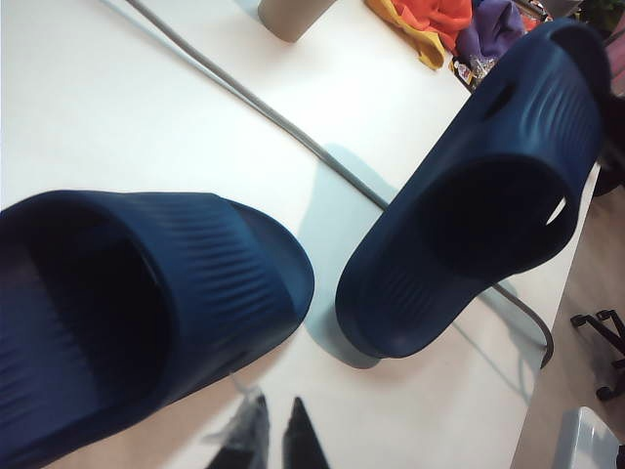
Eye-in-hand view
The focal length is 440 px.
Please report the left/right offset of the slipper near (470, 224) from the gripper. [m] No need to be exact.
0.12 m to the right to line up with the slipper near (470, 224).

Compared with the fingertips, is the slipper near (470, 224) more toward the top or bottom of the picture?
The slipper near (470, 224) is closer to the top edge than the fingertips.

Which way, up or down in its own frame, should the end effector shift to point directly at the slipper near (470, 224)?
For pointing at the slipper near (470, 224), the required vertical shift in the gripper's own frame is down.

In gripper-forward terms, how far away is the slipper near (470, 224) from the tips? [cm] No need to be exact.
Approx. 23 cm.

